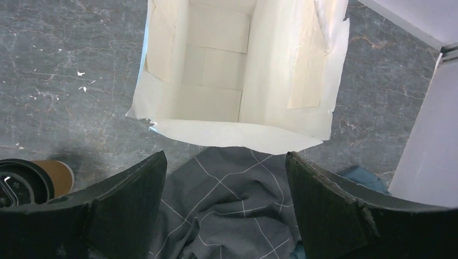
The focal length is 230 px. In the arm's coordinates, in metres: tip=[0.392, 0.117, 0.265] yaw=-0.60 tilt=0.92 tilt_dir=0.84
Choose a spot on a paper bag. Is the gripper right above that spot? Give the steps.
Paper bag: at (216, 70)
Going straight down, the gripper lands at: (201, 143)
Offset right in the picture ≈ 0.026 m
Offset up in the picture ≈ 0.125 m
Picture right, in the arm's axes = (cos(yaw), sin(yaw)) = (cos(-0.60), sin(-0.60)) = (0.825, -0.565)
Picture up, in the arm's axes = (-sin(yaw), cos(yaw)) = (0.565, 0.825)
Move = offset right × picture right + offset up × picture up = 0.026 × (0.825, -0.565) + 0.125 × (0.565, 0.825) = (0.092, 0.088) m
Goal = tip + move = (0.392, 0.117) + (0.092, 0.088) = (0.484, 0.205) m
Length of the move = √(0.092² + 0.088²) = 0.127 m
Lined up (within 0.02 m)? 0.127 ≥ 0.02, so no
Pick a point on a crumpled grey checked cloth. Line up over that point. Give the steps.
Crumpled grey checked cloth: at (226, 210)
Going straight down, the gripper lands at: (201, 143)
Offset right in the picture ≈ 0.036 m
Offset up in the picture ≈ -0.105 m
Picture right, in the arm's axes = (cos(yaw), sin(yaw)) = (cos(-0.60), sin(-0.60)) = (0.825, -0.565)
Picture up, in the arm's axes = (-sin(yaw), cos(yaw)) = (0.565, 0.825)
Move = offset right × picture right + offset up × picture up = 0.036 × (0.825, -0.565) + (-0.105) × (0.565, 0.825) = (-0.030, -0.107) m
Goal = tip + move = (0.392, 0.117) + (-0.030, -0.107) = (0.362, 0.010) m
Length of the move = √((-0.030)² + (-0.107)²) = 0.111 m
Lined up already (within 0.02 m)? 0.111 ≥ 0.02, so no
